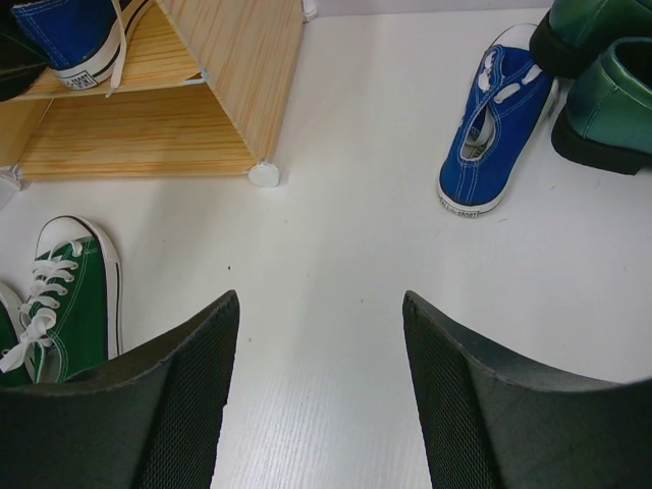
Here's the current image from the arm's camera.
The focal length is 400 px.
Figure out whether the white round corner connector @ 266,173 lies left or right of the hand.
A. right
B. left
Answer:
B
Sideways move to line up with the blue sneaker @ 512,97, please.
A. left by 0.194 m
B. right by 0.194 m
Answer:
B
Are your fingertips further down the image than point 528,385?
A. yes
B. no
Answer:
B
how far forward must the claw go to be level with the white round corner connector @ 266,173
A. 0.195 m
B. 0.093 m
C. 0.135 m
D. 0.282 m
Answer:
D
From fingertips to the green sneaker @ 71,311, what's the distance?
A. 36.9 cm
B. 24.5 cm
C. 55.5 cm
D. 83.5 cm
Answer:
A
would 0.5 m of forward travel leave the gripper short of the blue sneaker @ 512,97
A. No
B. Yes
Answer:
A
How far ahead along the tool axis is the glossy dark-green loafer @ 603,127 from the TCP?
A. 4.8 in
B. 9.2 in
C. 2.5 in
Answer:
B
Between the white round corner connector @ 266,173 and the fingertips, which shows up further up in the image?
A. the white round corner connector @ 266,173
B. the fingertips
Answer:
A
